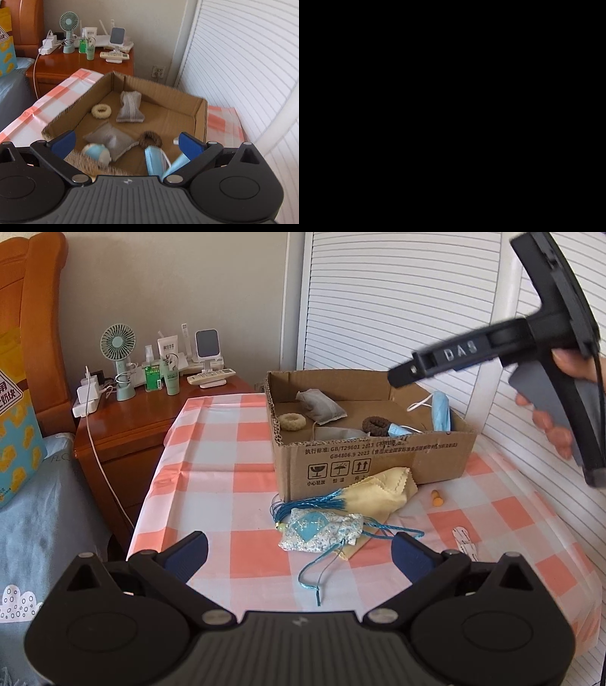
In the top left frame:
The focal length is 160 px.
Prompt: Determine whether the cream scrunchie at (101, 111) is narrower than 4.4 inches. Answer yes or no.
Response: Yes

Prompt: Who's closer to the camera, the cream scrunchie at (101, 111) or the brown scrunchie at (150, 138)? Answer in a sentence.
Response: Between the cream scrunchie at (101, 111) and the brown scrunchie at (150, 138), the one that comes first in depth is the brown scrunchie.

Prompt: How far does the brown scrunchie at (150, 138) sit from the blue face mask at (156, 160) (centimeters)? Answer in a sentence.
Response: The estimated distance from the brown scrunchie at (150, 138) to the blue face mask at (156, 160) is 6.8 centimeters.

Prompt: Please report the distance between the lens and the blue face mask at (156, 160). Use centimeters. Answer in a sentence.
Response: The blue face mask at (156, 160) has a depth from the camera of 24.4 centimeters.

